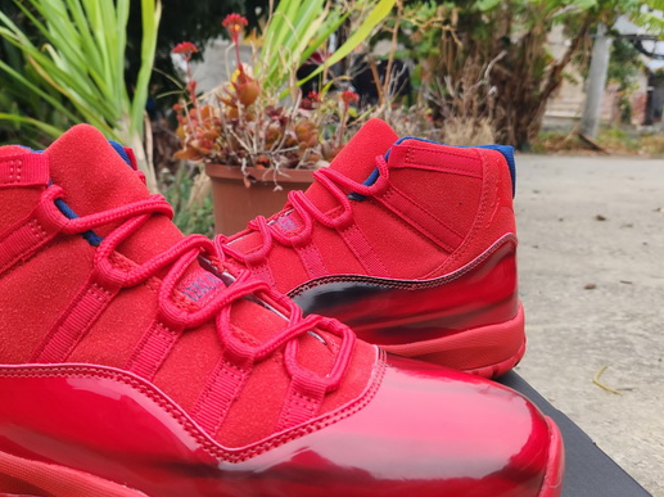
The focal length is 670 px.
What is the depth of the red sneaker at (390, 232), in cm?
46.0
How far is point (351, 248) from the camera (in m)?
0.405
